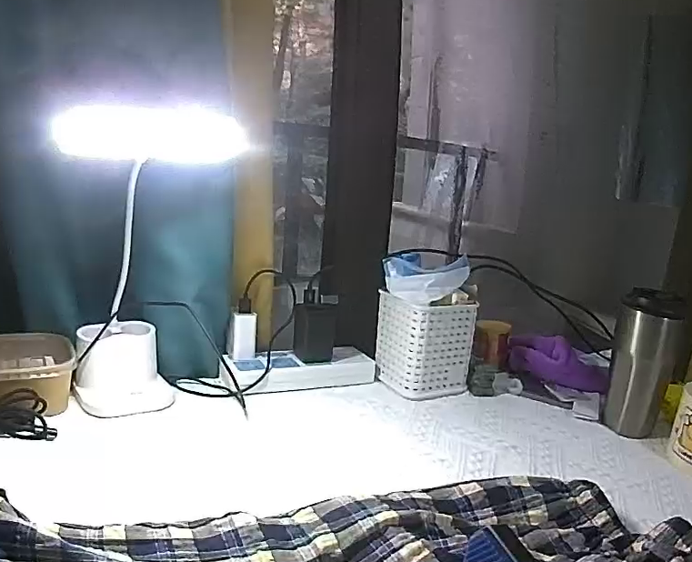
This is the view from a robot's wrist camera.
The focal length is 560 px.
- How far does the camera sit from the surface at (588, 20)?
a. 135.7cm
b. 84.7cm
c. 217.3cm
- b
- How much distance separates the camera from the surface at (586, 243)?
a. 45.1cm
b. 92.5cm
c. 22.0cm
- b
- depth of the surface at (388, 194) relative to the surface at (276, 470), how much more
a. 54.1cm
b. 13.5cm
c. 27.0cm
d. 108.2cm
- c
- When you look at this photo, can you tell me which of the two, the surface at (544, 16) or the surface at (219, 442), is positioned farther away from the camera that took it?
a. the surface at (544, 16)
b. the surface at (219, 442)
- a
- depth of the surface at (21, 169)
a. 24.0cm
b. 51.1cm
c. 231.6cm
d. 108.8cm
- b
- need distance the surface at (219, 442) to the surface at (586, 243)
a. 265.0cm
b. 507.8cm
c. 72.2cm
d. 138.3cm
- c
